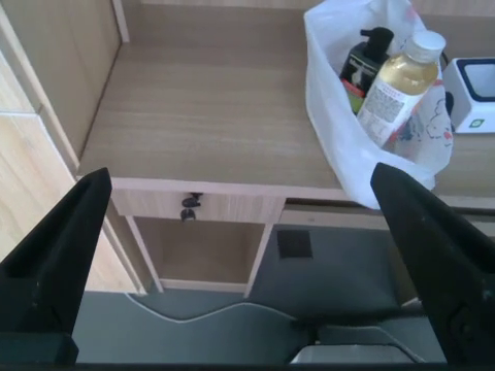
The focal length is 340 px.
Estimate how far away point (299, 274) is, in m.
1.148
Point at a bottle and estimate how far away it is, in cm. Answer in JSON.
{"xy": [408, 72], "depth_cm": 41.1}
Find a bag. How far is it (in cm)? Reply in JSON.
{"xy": [335, 21], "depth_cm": 55.6}
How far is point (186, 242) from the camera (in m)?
1.073
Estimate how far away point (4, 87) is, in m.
0.376
